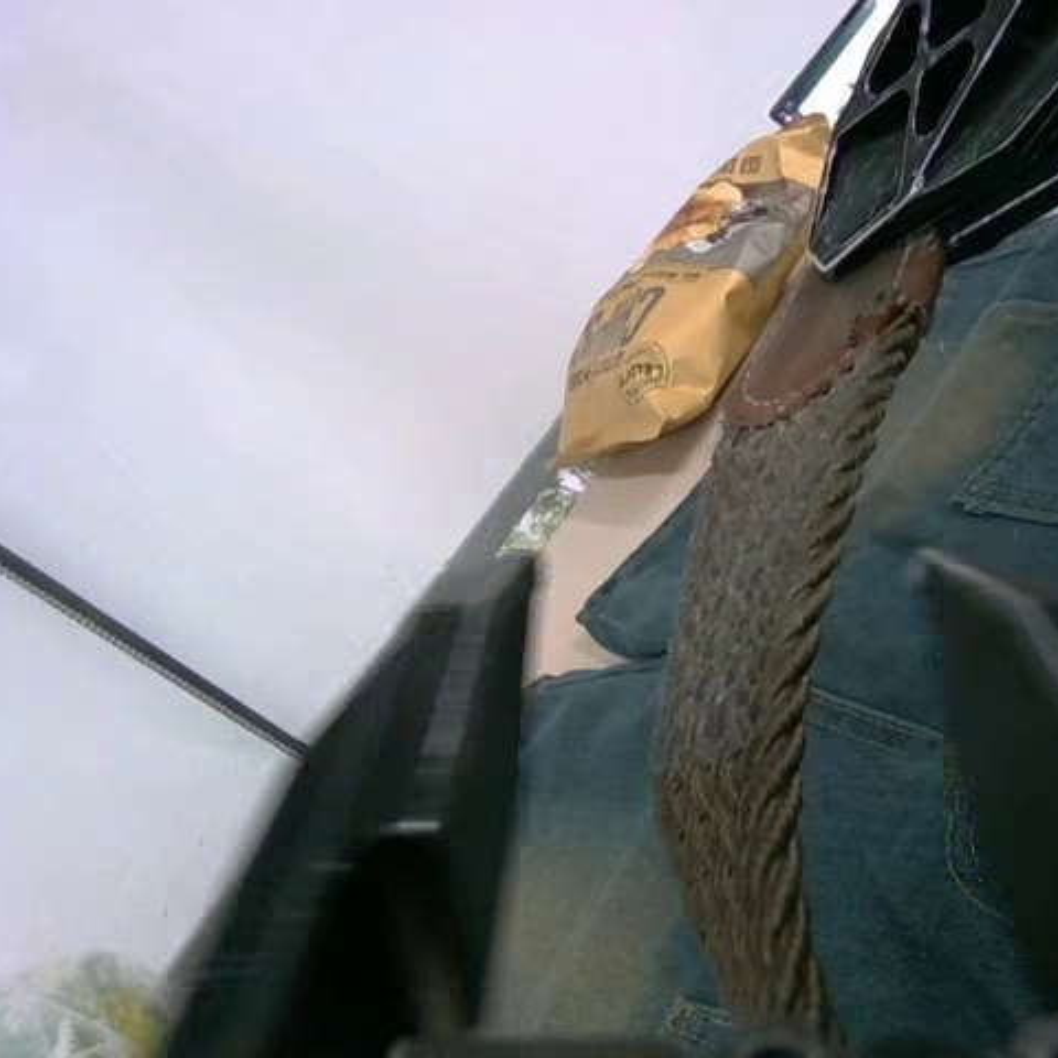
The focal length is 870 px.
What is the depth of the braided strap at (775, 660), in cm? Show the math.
Physical size ~ 6.5 cm
Edges: (733, 1012), (808, 392)
Size in the image = sqrt((808 - 733)**2 + (1012 - 392)**2) = 625 px
Distance from the camera = focal length * physical size / size in the image = 870 * 6.5 / 625 = 9.0 cm
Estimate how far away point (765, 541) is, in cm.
9.4
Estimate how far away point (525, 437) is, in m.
0.755
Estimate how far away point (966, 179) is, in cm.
9.4
